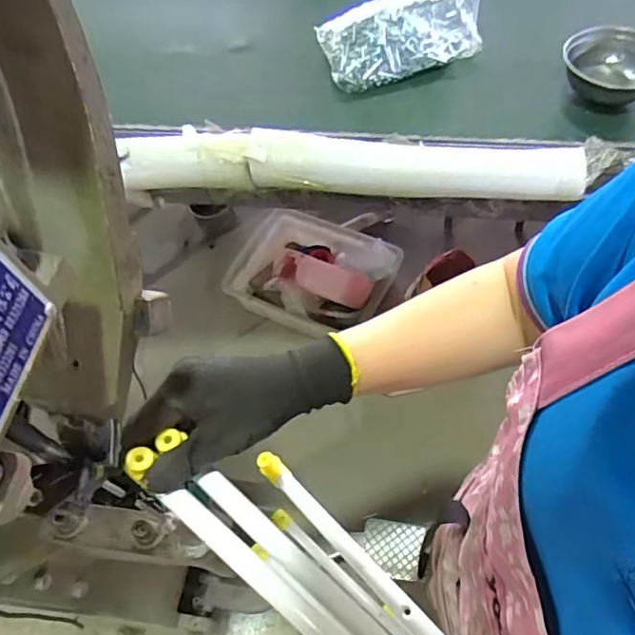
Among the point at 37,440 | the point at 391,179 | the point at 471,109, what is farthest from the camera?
the point at 471,109

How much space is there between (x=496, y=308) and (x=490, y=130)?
69.9 centimetres

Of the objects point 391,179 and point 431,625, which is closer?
point 431,625

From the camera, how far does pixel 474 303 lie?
393 millimetres

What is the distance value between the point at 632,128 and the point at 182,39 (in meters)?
0.808

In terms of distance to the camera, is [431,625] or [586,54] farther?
[586,54]

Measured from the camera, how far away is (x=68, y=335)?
28.4 cm

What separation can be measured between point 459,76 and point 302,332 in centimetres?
101.4

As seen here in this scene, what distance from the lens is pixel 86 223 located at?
0.259 m

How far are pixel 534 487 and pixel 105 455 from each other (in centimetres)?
23.8

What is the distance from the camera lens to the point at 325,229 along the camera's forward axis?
197.8 cm

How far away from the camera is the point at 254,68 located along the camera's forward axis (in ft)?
3.530

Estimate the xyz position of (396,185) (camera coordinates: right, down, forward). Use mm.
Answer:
(128, -194, 866)

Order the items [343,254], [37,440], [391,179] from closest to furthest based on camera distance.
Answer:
[37,440] < [391,179] < [343,254]

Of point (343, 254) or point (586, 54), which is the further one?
point (343, 254)

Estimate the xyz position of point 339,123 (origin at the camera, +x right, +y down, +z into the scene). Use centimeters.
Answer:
(4.7, -32.3, 99.8)

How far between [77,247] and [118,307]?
0.031m

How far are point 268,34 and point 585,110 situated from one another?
0.582m

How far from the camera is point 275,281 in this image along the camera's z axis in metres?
1.769

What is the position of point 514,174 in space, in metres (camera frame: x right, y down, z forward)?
(0.293, -0.203, 0.807)

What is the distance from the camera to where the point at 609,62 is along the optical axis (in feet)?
3.047

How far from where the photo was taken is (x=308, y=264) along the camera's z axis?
1729 mm

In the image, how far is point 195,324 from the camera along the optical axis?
2311 millimetres
